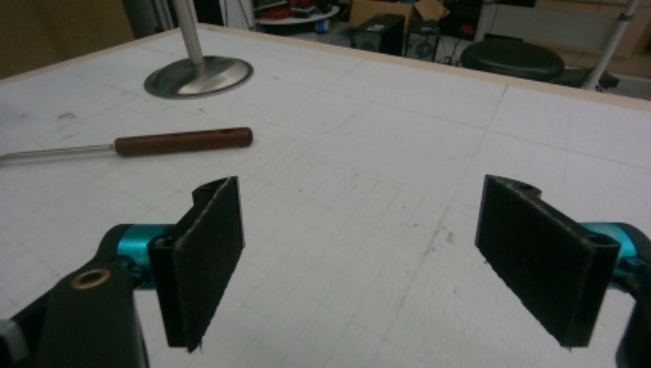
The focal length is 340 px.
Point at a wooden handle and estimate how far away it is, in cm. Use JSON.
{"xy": [234, 137], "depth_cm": 31.4}
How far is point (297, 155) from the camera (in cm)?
30.9
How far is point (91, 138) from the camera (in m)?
0.342
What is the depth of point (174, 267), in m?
0.063
